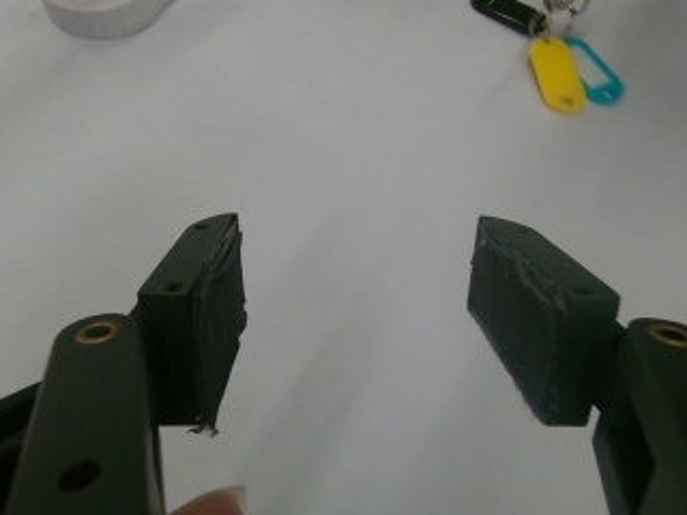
Looking at the spot at pixel (606, 183) and the spot at pixel (428, 468), what sits nearer the lens is the spot at pixel (428, 468).
The image puts the yellow tag @ (559, 82) at a depth of 24.6 centimeters.
The distance between the lens and the spot at pixel (531, 41) is 26.6 centimeters.
By my estimate, the spot at pixel (653, 50) is 27.5 centimeters from the camera.
The distance between the lens and the spot at pixel (342, 245) is 19.4 centimeters.
